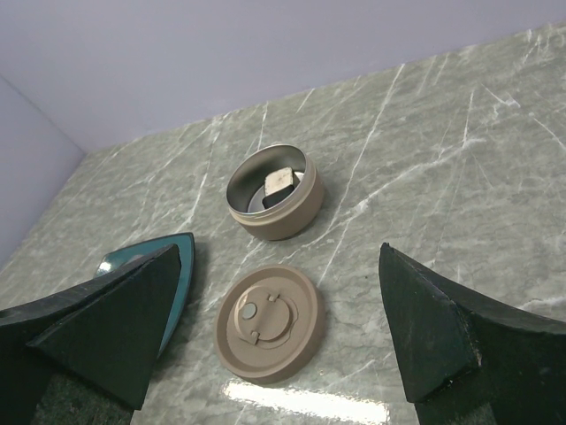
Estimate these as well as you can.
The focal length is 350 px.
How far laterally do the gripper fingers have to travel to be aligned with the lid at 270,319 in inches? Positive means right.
-0.5

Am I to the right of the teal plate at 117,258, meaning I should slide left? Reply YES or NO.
YES

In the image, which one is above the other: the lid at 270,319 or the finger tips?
the finger tips

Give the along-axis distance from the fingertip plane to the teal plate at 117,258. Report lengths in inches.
7.3

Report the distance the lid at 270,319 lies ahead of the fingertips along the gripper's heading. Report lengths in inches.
2.1

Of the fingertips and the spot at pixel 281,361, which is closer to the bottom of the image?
the spot at pixel 281,361

